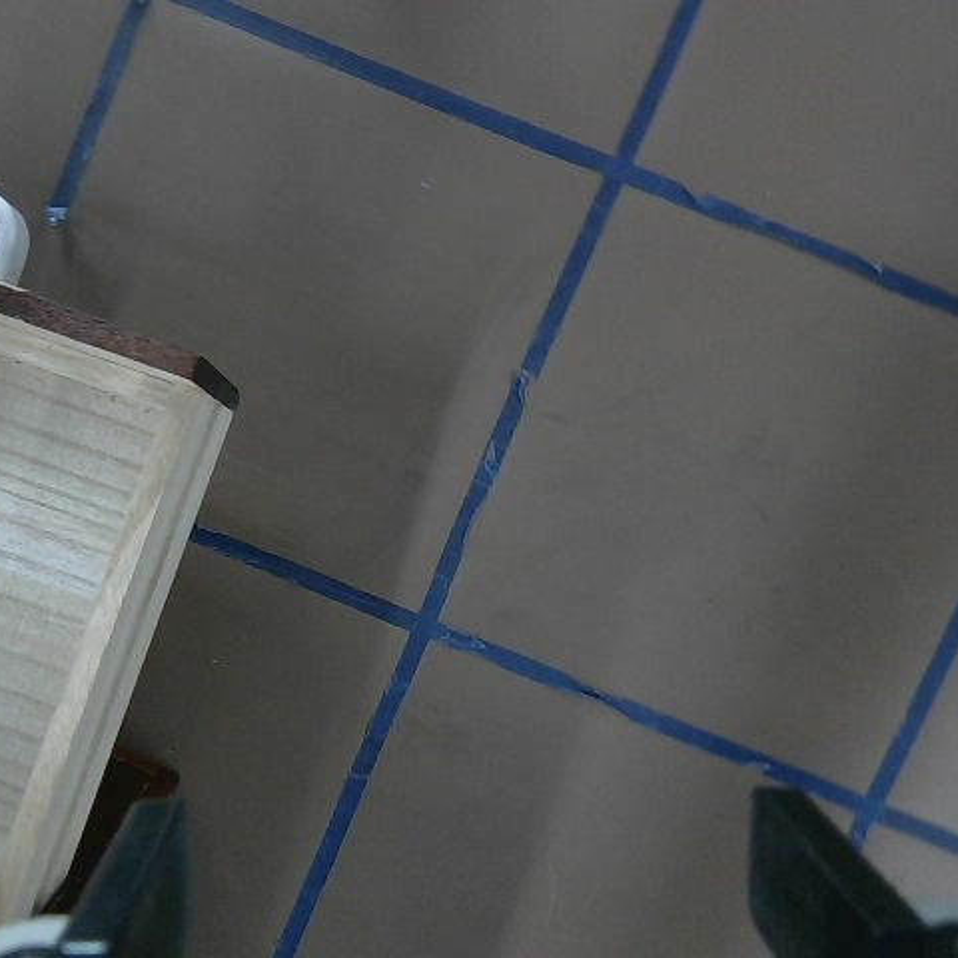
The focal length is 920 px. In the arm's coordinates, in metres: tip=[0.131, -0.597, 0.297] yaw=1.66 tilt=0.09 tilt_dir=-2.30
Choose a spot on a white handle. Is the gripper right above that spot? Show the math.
White handle: pixel (10, 248)
Where the gripper would land: (457, 579)
Error right in the picture ≈ -0.157 m
Error up in the picture ≈ 0.138 m
Picture right, in the arm's axes = (cos(yaw), sin(yaw)) = (cos(1.66), sin(1.66)) = (-0.089, 0.996)
Picture up, in the arm's axes = (-sin(yaw), cos(yaw)) = (-0.996, -0.089)
Move = error right × picture right + error up × picture up = -0.157 × (-0.089, 0.996) + 0.138 × (-0.996, -0.089) = (-0.123, -0.169) m
New position = tip + move = (0.131, -0.597) + (-0.123, -0.169) = (0.008, -0.766) m
Length of the move = √((-0.123)² + (-0.169)²) = 0.209 m
Lined up (within 0.02 m)? 0.209 ≥ 0.02, so no
